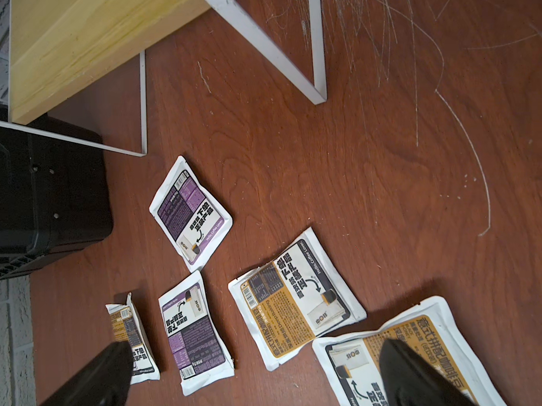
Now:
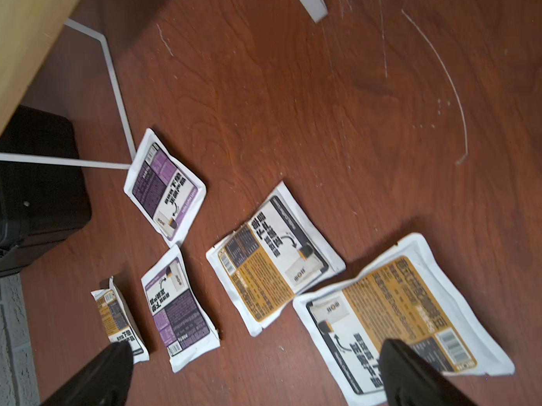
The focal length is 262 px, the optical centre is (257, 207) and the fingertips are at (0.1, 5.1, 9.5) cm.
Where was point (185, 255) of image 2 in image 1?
[206, 281]
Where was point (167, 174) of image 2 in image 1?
[195, 201]
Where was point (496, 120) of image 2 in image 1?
[518, 202]
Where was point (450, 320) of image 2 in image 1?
[466, 382]
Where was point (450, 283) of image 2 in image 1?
[469, 348]
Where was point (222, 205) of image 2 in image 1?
[248, 239]
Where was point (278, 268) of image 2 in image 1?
[300, 309]
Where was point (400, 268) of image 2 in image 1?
[421, 327]
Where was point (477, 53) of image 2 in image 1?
[504, 139]
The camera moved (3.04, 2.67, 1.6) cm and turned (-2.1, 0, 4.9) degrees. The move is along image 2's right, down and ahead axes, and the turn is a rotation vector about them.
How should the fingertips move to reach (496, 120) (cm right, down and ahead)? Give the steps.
Same point in image 1: (518, 202)
Lens distortion: small, but non-square pixels can throw off triangulation
Depth ≈ 17.2 cm
Right of the camera ≈ 15.8 cm
Down from the camera ≈ -5.3 cm
From the fingertips = (right, down, depth) − fingertips = (15.8, -5.3, 17.2) − (0.1, 5.1, 9.5) = (15.7, -10.4, 7.7) cm
Between the fingers? no
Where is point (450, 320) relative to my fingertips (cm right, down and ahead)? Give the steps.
Same point in image 1: (466, 382)
Lens distortion: small, but non-square pixels can throw off triangulation
Depth ≈ 18.2 cm
Right of the camera ≈ 13.5 cm
Down from the camera ≈ 7.3 cm
From the fingertips = (right, down, depth) − fingertips = (13.5, 7.3, 18.2) − (0.1, 5.1, 9.5) = (13.4, 2.2, 8.7) cm
Between the fingers? no
